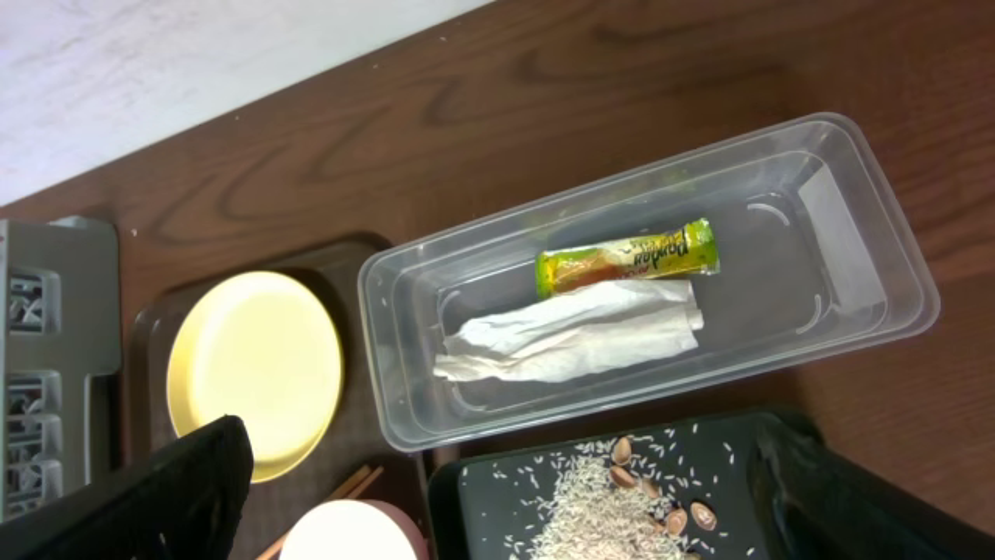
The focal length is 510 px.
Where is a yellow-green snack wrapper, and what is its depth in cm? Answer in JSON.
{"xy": [678, 251], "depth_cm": 36.3}
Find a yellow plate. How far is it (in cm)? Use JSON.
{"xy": [257, 352], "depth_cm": 47.2}
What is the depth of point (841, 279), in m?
0.339
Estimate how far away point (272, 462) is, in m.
0.447
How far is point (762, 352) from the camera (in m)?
0.358
